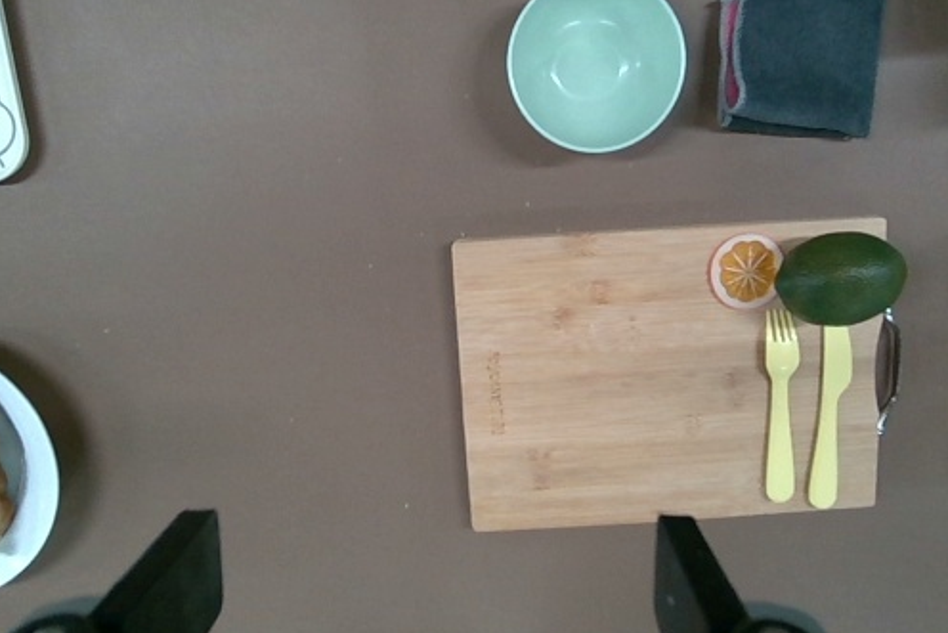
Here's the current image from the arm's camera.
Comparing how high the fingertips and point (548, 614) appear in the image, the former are higher.
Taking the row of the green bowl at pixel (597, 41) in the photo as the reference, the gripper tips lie below it.
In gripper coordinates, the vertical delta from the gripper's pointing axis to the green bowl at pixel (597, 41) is 175 mm up.
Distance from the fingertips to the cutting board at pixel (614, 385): 428 mm.
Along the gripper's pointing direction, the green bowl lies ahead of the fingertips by 386 mm.
